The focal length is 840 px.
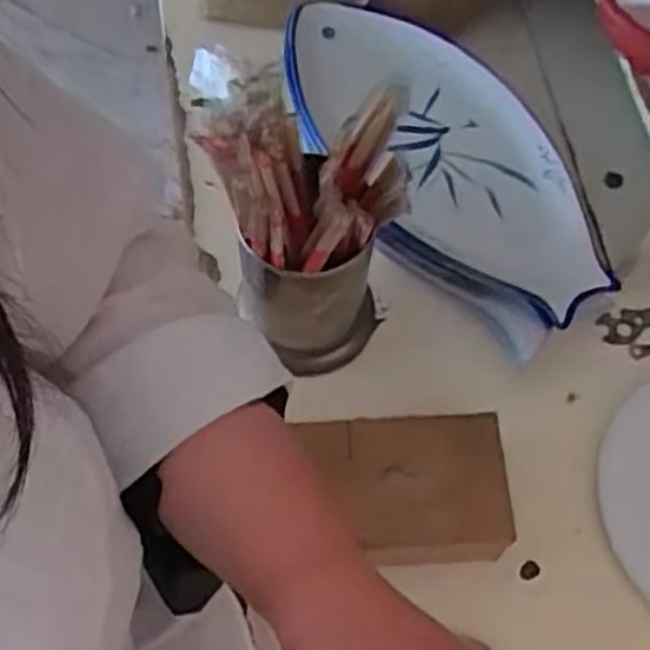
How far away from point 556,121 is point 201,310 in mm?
541

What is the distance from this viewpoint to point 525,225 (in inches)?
28.40

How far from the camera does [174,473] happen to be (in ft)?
1.210

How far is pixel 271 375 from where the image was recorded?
397 millimetres

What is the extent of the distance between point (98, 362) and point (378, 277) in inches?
15.05

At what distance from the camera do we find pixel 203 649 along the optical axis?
1.544 feet

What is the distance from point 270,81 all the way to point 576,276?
11.86 inches

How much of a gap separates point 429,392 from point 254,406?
388mm

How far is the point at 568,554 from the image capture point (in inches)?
26.07

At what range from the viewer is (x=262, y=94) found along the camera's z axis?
0.520 meters

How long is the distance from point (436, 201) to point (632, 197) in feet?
0.643

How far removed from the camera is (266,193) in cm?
50.5

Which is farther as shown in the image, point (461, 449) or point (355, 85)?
point (355, 85)

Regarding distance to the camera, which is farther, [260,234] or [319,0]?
[319,0]

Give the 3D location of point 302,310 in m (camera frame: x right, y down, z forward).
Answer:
(-0.017, -0.011, 0.613)

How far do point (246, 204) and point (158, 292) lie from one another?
0.126 metres

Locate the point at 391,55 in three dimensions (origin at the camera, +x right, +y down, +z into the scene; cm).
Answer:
(6.2, -25.1, 78.6)

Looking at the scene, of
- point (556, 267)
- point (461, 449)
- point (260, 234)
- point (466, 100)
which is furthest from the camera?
point (466, 100)

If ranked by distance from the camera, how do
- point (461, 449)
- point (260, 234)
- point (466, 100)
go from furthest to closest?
point (466, 100)
point (461, 449)
point (260, 234)

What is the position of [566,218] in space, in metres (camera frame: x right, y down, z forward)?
(0.200, -0.088, 0.701)

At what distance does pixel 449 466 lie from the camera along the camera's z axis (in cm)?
61.7

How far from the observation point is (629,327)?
74.4cm
